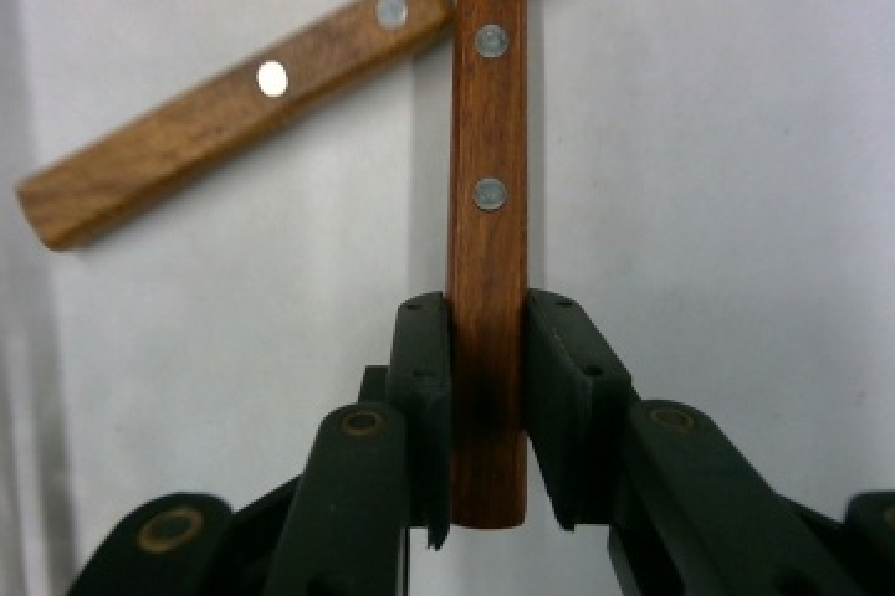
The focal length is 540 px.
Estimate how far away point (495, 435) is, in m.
0.085
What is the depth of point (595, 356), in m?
0.073
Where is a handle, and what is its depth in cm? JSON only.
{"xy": [93, 189], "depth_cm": 11.1}
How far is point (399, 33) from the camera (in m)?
0.104
